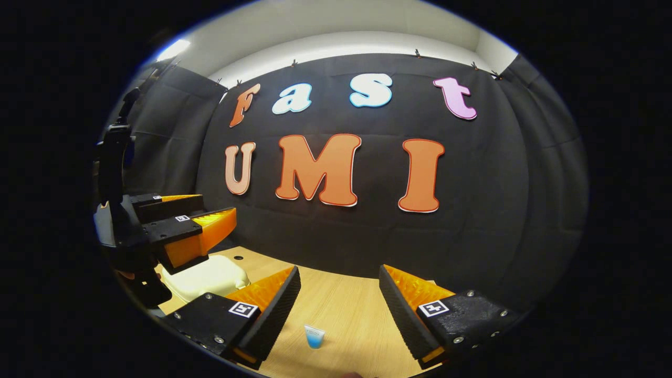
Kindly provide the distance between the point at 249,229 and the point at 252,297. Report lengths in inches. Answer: 32.8 inches
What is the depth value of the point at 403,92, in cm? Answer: 51.1 centimetres
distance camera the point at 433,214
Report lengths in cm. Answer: 53.9 centimetres
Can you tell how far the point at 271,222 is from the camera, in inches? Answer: 29.0 inches
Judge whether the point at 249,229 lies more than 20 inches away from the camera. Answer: yes
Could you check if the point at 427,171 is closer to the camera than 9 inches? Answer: no
